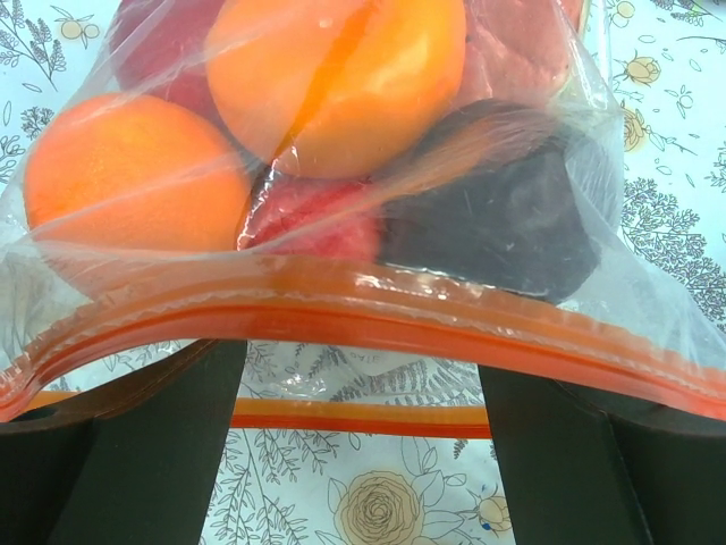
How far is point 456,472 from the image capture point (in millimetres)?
214

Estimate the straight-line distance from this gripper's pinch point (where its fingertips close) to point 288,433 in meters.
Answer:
0.09

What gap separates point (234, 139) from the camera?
156 mm

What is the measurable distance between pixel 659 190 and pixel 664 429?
222 mm

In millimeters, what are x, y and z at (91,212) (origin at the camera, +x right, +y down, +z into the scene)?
(-85, -20, 137)

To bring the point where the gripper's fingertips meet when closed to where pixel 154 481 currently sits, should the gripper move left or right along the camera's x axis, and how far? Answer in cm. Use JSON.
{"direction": "left", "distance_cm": 4.0}

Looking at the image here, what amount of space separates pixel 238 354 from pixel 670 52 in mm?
286

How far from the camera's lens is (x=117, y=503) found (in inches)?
2.93

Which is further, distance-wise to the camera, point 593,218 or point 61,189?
point 593,218

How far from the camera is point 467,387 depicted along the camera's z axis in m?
0.22

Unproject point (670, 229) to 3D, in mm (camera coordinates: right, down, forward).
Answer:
(165, -25, 236)

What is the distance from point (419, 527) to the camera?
8.28 inches

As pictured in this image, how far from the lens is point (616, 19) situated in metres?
0.25

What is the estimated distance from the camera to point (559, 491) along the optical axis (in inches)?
3.41

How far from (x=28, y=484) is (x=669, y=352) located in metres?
0.26

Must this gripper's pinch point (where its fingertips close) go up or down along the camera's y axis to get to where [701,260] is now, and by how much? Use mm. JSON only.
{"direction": "up", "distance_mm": 28}

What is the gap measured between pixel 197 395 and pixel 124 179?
77mm

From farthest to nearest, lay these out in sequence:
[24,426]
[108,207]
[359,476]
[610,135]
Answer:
[610,135]
[359,476]
[108,207]
[24,426]

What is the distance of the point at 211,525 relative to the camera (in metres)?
0.21

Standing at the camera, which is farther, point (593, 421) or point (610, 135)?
point (610, 135)

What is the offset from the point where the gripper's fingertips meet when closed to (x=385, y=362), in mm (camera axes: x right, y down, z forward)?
(12, 23, 70)

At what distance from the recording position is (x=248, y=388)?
216 mm

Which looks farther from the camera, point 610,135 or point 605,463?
point 610,135

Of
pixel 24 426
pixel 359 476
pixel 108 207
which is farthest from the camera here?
pixel 359 476

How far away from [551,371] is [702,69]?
254 mm

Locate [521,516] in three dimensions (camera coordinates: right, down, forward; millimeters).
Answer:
(39, 58, 108)
